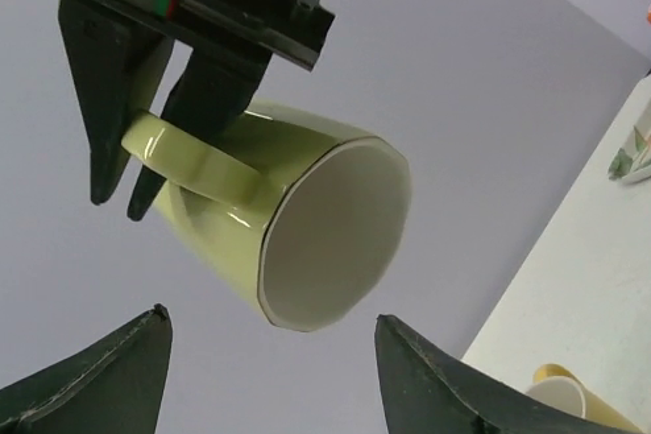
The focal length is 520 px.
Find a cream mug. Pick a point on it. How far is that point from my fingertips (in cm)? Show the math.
Where the fingertips would meet: pixel (269, 324), depth ≈ 14.9 cm
Cream mug: pixel (294, 206), depth ≈ 17.1 cm
Ahead = object depth - fingertip depth = 17.1 - 14.9 = 2.2 cm
Right of the fingertips ≈ 0.7 cm
Down from the fingertips ≈ -3.6 cm
Total distance = √(ahead² + right² + down²) = √(2.2² + 0.7² + (-3.6)²) = 4.3 cm
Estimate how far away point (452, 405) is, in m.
0.08
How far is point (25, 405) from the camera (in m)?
0.08
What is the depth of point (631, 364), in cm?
41.5
